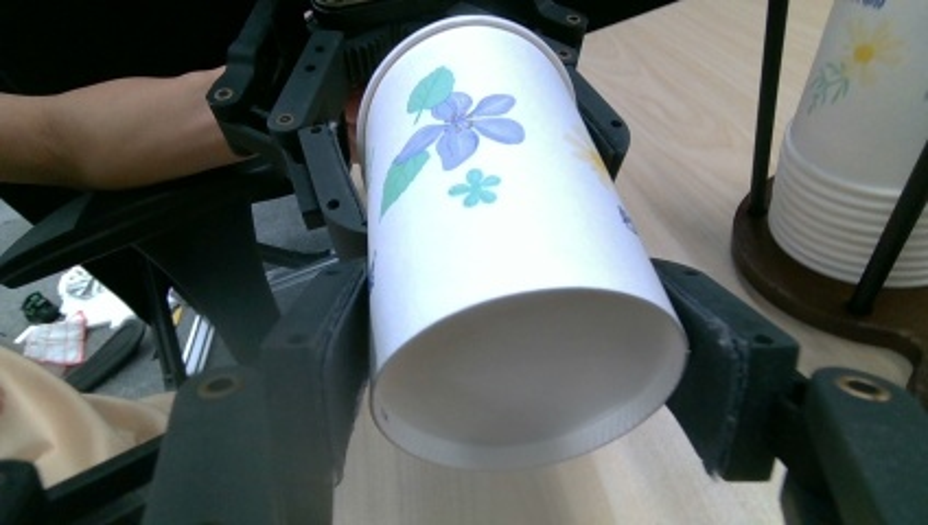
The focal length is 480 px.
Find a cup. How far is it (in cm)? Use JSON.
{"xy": [530, 335], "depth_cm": 6.9}
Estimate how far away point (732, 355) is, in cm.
7.0
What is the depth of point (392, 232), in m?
0.08
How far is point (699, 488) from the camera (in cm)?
16.3
